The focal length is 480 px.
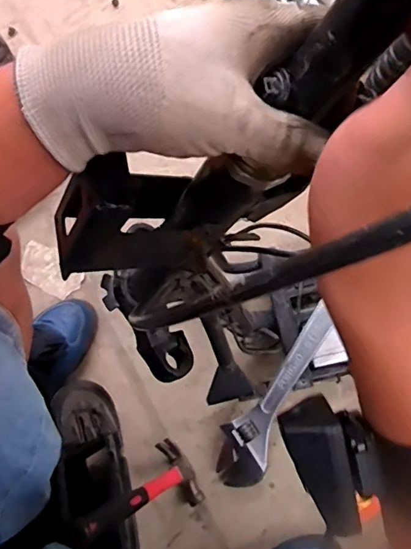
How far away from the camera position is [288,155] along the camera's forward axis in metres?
0.223

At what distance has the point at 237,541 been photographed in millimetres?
794

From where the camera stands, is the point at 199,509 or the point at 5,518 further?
the point at 199,509

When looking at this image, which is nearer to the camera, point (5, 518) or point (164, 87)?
point (164, 87)

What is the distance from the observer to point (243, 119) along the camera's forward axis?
0.210 metres

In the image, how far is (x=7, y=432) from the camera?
427 millimetres

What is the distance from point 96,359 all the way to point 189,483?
0.255m

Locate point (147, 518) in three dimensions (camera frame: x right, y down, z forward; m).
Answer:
(-0.093, 0.385, 0.775)

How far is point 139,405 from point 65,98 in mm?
677

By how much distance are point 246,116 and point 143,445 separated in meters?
0.708

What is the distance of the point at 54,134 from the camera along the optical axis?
0.738ft

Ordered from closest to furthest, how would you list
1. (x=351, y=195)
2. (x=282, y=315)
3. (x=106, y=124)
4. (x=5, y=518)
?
1. (x=351, y=195)
2. (x=106, y=124)
3. (x=5, y=518)
4. (x=282, y=315)

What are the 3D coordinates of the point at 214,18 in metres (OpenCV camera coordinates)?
(0.004, -0.112, 0.210)

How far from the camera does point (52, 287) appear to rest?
0.875 metres

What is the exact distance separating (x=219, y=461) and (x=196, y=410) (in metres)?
0.088

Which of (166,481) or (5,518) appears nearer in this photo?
(5,518)

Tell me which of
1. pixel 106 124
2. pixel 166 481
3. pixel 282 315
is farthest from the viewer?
pixel 282 315

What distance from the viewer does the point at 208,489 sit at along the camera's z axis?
31.38 inches

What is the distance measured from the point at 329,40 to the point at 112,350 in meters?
0.710

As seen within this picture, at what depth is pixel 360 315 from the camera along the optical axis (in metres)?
0.213

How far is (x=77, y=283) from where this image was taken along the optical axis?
34.56 inches

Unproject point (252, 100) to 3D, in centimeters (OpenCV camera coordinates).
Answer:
(2.1, -7.6, 21.1)

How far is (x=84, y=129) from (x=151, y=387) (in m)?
0.657
